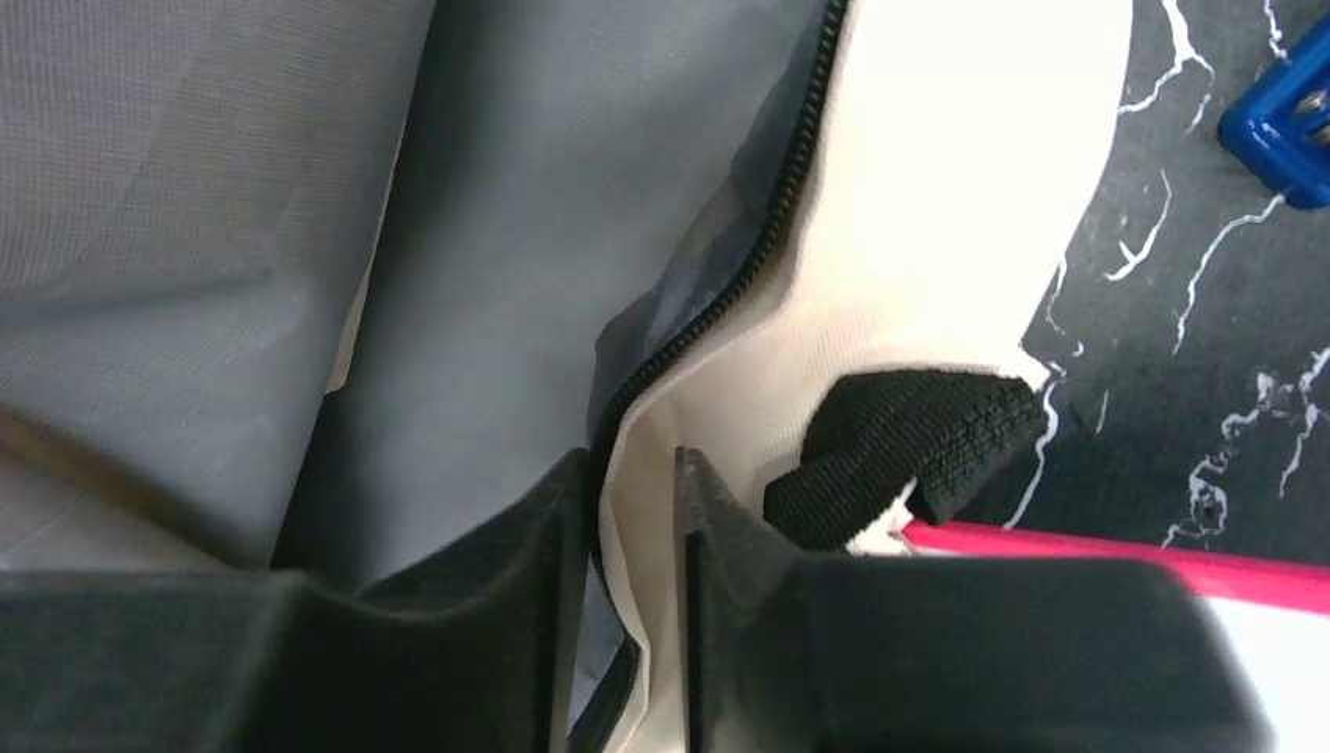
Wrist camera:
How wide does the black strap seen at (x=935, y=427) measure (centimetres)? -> Roughly 2.9cm.
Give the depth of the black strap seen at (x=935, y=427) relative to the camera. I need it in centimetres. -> Roughly 12.6cm.
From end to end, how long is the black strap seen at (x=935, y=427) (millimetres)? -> Roughly 52mm.
